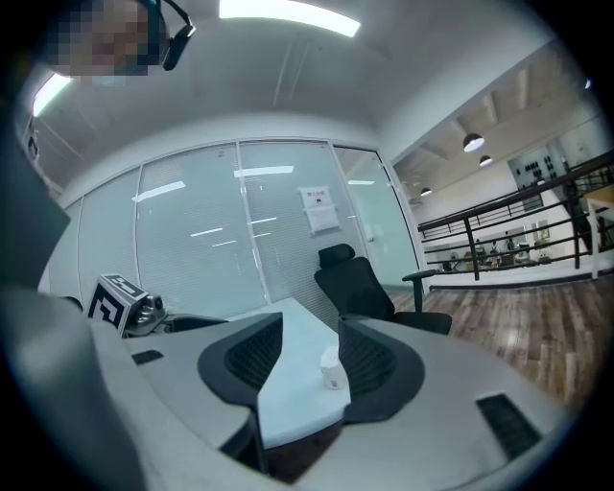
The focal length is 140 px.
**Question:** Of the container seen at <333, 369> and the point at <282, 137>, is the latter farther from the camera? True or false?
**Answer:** true

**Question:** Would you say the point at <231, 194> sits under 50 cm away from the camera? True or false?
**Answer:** false

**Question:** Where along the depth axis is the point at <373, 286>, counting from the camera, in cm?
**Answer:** It's roughly 111.8 cm from the lens.

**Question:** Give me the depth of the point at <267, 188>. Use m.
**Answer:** I'd say 1.301 m.

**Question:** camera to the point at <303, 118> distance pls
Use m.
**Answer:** Maybe 1.628 m.

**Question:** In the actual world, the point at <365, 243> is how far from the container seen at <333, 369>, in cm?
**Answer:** About 143.8 cm.

